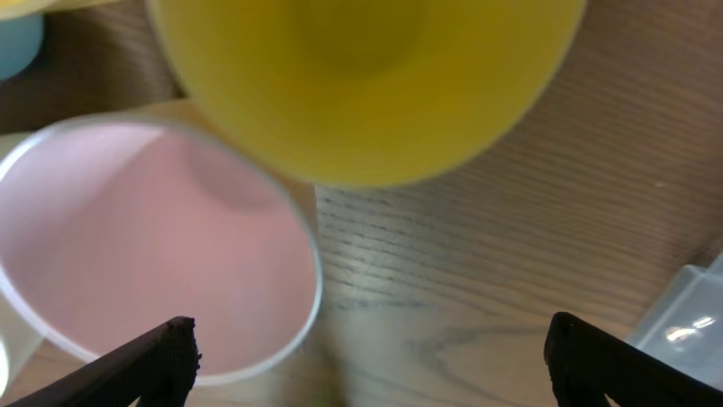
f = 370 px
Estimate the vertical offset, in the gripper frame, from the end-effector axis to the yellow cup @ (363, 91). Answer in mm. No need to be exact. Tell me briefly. It's 48 mm up in the gripper's frame.
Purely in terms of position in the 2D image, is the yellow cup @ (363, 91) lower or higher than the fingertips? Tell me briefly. The yellow cup @ (363, 91) is higher in the 2D image.
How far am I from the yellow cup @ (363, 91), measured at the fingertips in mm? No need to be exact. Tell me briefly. The yellow cup @ (363, 91) lies roughly 93 mm from the fingertips.
